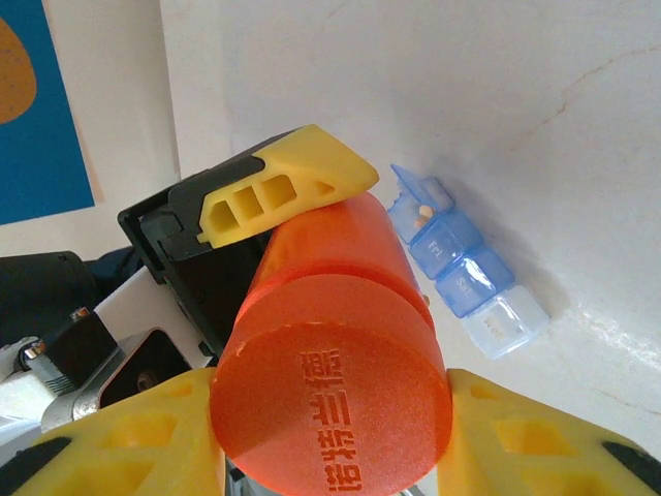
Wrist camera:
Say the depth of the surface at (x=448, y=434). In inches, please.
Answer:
3.2 in
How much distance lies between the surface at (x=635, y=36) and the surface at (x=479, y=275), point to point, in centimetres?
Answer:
12.7 cm
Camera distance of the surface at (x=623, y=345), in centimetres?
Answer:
20.0 cm
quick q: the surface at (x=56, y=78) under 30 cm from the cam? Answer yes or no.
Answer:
No
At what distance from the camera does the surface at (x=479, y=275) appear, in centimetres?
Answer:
23.0 cm
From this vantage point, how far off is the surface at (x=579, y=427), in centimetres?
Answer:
6.7 cm
